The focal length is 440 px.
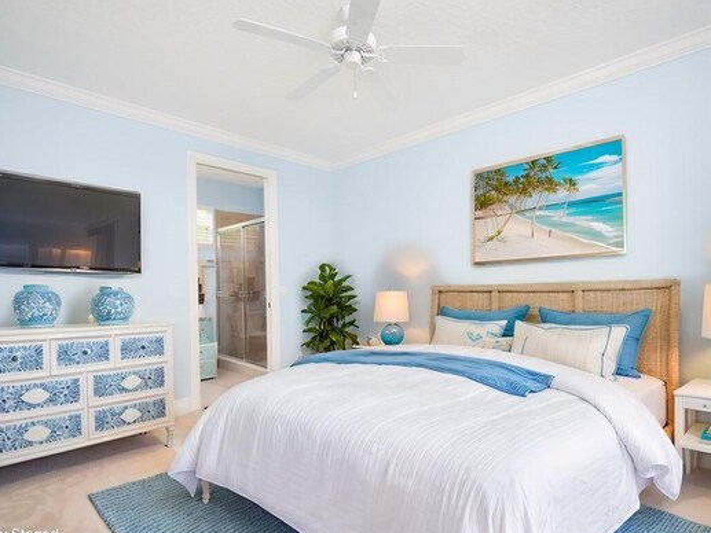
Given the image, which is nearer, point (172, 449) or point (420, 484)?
point (420, 484)

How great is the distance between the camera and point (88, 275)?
3.42 meters

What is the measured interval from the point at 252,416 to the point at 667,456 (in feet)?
5.83

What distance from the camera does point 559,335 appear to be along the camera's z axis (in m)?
2.68

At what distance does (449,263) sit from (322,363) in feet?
5.95

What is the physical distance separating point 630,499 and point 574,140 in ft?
8.05

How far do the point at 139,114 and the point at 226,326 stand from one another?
3.28 metres

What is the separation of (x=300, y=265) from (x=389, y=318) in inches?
52.5

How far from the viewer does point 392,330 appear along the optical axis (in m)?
4.02

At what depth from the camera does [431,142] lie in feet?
13.8

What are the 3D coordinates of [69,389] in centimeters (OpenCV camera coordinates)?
(-177, 77, 281)

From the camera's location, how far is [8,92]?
123 inches

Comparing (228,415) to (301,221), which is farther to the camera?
(301,221)

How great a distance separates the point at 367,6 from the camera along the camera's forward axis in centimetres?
189

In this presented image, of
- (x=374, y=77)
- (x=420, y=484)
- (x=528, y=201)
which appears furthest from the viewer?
(x=528, y=201)

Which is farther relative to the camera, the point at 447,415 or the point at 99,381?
the point at 99,381

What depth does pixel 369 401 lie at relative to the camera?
184cm

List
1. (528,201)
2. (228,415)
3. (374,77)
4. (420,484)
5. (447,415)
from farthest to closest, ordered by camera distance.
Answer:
1. (528,201)
2. (374,77)
3. (228,415)
4. (447,415)
5. (420,484)

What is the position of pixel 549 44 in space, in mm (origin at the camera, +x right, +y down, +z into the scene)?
(1202, -1373, 2689)

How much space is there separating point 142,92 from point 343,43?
73.9 inches

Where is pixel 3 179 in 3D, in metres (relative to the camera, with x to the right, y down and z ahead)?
(-2.32, -0.58, 3.01)

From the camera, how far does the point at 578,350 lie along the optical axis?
254 centimetres

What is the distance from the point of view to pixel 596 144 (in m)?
3.05
